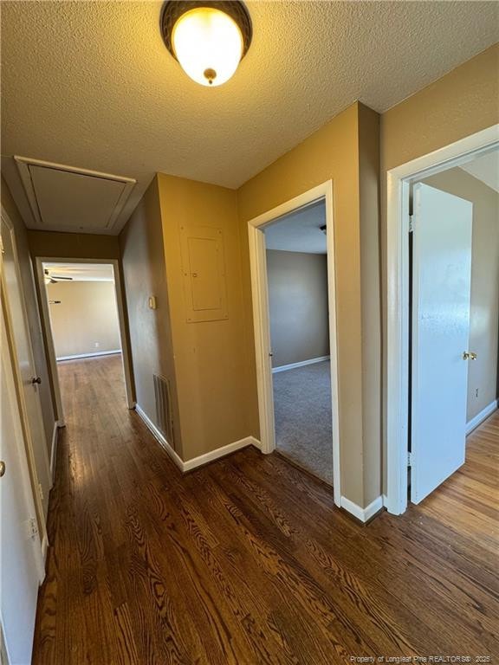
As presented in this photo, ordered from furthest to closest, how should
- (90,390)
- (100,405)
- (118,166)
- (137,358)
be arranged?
(90,390)
(100,405)
(137,358)
(118,166)

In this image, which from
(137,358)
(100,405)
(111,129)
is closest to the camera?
(111,129)

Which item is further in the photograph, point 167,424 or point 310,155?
point 167,424

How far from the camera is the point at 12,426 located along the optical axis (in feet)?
4.49

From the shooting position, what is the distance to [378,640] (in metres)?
1.09

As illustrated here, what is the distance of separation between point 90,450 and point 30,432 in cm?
132

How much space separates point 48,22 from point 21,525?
2.06 meters

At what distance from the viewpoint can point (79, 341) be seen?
843cm

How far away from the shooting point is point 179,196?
7.07 ft

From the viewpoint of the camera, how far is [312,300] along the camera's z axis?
6.04 metres

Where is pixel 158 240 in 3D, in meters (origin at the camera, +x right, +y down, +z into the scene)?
(-0.77, -0.78, 2.22)

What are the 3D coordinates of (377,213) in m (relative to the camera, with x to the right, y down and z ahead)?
(0.75, -0.70, 1.55)

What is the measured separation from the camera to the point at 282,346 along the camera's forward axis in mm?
5594

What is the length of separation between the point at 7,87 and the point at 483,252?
143 inches

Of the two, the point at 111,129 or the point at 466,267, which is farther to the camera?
the point at 466,267

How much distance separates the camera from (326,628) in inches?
45.0

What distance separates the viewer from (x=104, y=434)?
10.3 feet

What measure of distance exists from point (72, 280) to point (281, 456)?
866cm

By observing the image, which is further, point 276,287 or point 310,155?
point 276,287

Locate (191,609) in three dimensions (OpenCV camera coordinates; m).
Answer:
(-0.27, 1.31, 1.25)

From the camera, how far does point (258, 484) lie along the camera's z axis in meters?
2.08

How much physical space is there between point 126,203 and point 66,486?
2.60 metres

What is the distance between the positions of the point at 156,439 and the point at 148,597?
67.5 inches
